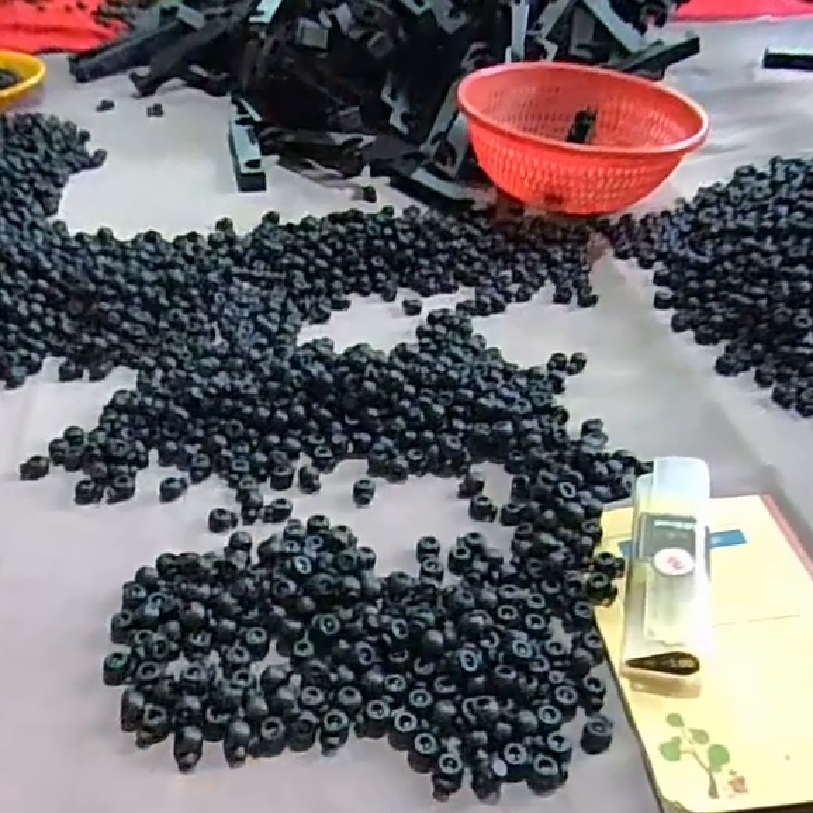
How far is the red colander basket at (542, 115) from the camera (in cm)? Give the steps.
Endpoints: (466, 129), (709, 129)
Actual size ~ 26.9 cm
Apparent size = 709 - 466 = 243 px
Focal length ~ 820 px
Depth = focal length * actual size / apparent size = 820 * 26.9 / 243 = 90.8 cm
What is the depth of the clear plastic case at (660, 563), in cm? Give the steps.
Endpoints: (673, 457), (664, 694)
Actual size ~ 14.2 cm
Apparent size = sqrt((673 - 664)**2 + (694 - 457)**2) = 237 px
Depth = focal length * actual size / apparent size = 820 * 14.2 / 237 = 49.1 cm
